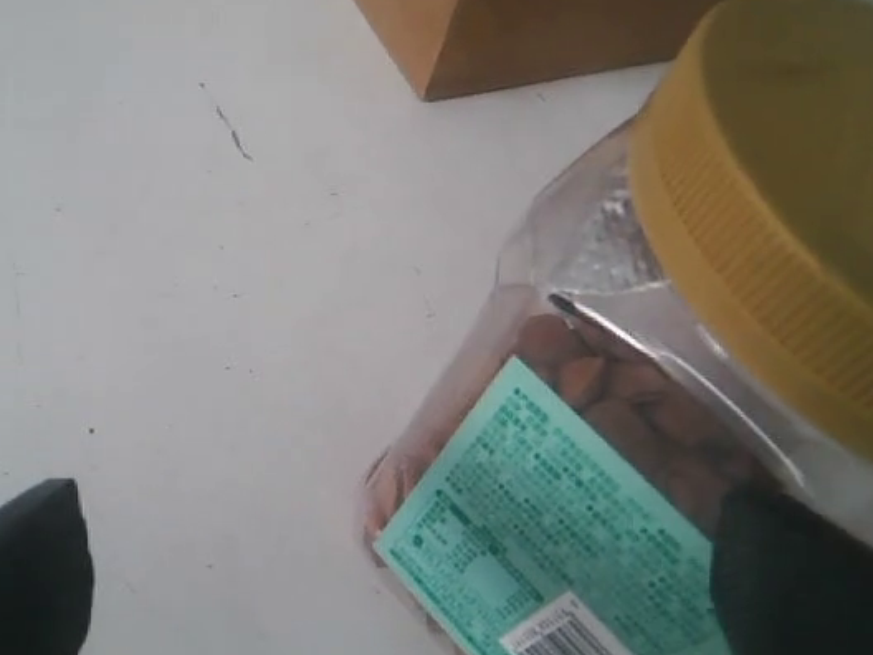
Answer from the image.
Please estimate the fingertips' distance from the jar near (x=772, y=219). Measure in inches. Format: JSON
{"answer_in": 2.6}

